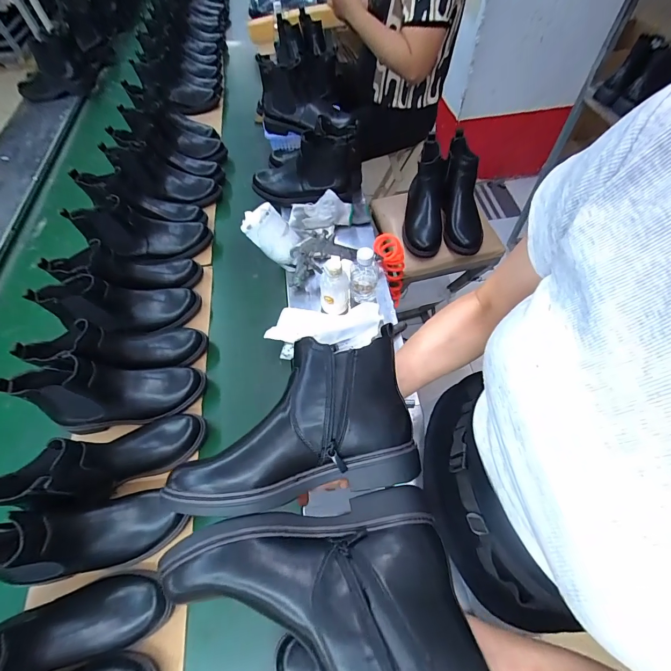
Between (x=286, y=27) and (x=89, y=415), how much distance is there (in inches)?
54.43

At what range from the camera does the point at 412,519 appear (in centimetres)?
33.8

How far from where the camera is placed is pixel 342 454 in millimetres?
358

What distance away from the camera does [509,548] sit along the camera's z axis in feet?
1.08

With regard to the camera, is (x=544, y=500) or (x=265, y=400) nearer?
(x=544, y=500)

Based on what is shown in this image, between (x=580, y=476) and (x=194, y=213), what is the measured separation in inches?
39.25

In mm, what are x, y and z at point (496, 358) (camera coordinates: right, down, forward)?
(126, 18, 272)

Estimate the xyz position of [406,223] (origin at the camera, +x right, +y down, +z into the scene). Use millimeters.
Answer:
(185, -291, 900)

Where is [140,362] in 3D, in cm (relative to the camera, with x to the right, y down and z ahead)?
(-38.5, 5.4, 68.6)

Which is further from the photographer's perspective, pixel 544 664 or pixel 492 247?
pixel 492 247

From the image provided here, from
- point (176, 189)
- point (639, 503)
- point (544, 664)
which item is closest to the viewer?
point (639, 503)

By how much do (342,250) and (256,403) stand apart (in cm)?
38.3

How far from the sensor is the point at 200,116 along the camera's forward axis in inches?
48.79

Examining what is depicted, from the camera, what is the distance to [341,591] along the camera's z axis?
296mm

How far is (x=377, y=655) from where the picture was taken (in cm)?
26.5

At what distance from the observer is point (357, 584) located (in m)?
0.30

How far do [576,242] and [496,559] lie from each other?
0.31 meters

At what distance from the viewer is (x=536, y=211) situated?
0.968ft

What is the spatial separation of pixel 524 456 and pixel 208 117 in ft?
4.85

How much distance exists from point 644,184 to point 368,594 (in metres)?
0.35

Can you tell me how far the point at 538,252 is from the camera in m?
0.29

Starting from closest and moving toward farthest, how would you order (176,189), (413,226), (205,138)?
(413,226), (176,189), (205,138)

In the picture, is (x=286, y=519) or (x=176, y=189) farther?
(x=176, y=189)
